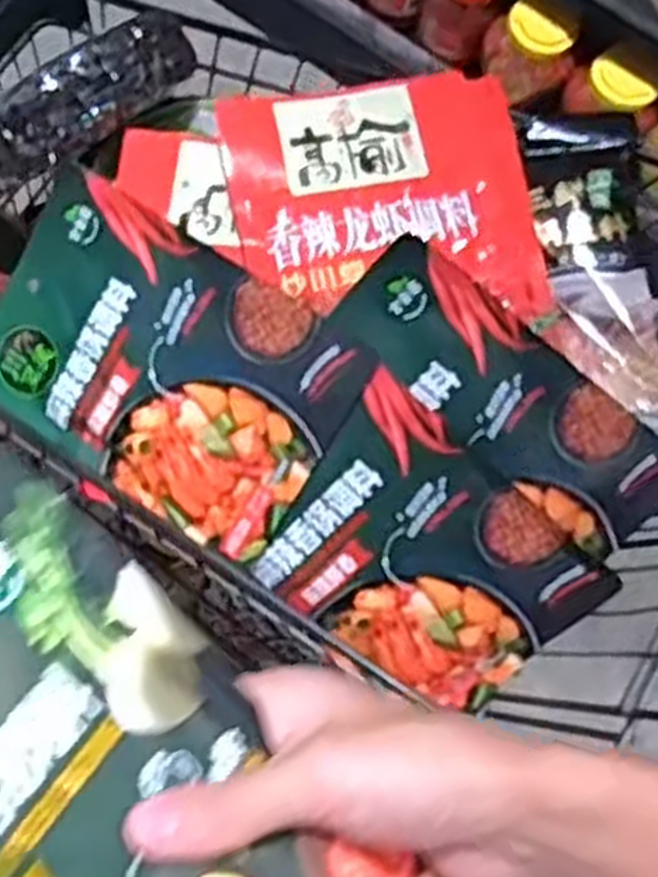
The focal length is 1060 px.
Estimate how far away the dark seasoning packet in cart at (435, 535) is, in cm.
64.4
